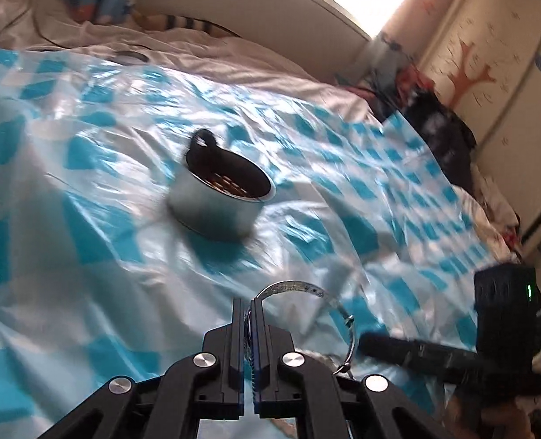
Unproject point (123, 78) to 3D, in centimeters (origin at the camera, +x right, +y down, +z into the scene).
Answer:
(-26.3, -27.0, 40.1)

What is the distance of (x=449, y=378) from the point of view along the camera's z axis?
12.4cm

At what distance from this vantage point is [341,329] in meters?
0.239

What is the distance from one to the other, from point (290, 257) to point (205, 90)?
46.0cm

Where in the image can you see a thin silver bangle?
[332, 303]

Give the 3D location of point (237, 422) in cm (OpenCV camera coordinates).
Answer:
(-1.6, 11.8, 12.5)

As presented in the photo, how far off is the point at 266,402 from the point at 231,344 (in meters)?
0.029

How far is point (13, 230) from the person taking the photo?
0.413 feet

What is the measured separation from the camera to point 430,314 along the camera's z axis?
12.31 inches

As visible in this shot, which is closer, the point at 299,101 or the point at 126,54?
the point at 126,54

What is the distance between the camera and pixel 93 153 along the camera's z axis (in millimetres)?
218

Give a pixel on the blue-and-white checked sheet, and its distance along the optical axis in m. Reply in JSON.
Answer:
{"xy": [67, 224], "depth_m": 0.138}

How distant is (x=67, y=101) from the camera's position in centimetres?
28.1

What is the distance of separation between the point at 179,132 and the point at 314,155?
0.280 m

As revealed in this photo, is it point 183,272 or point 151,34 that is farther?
point 151,34

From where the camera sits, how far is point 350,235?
362mm

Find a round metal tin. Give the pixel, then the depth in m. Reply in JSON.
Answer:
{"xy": [219, 199], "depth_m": 0.227}

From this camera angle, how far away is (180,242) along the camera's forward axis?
0.208 m

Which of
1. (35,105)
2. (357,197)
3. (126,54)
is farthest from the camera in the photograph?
(126,54)

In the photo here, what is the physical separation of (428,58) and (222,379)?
2129 mm
